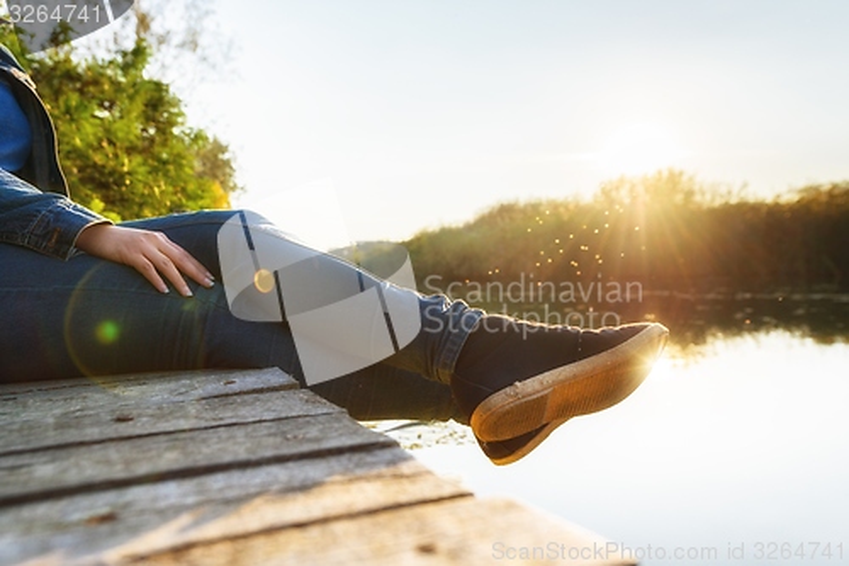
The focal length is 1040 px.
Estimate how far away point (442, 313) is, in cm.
121.8
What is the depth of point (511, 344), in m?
1.225
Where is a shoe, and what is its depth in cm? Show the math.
Location: (547, 374)
Edge pixels: (454, 395), (663, 347)
Size in the image = √((663 - 454)² + (395 - 347)²) = 214 px
Physical size ≈ 25.0 cm
Distance = focal length × physical size / size in the image = 1040 × 25.0 / 214 = 121.5 cm
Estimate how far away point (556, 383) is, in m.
1.193
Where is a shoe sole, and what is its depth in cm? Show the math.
Location: (569, 390)
Edge pixels: (474, 430), (668, 335)
Size in the image = √((668 - 474)² + (430 - 335)²) = 216 px
Physical size ≈ 25.0 cm
Distance = focal length × physical size / size in the image = 1040 × 25.0 / 216 = 120.4 cm
